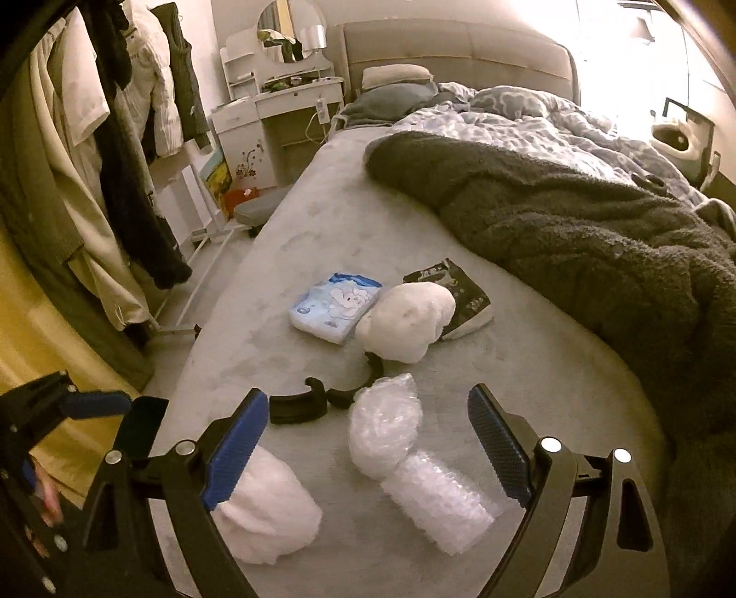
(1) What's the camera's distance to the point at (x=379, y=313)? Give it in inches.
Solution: 6.9 in.
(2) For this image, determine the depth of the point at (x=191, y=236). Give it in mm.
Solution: 1270 mm.
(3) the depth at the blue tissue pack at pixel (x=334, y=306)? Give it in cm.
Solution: 23.7 cm.
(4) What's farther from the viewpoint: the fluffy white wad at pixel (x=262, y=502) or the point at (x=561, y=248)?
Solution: The point at (x=561, y=248).
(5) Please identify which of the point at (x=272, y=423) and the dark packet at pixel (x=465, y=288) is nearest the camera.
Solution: The point at (x=272, y=423).
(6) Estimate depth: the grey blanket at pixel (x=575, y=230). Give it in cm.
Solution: 20.0 cm.
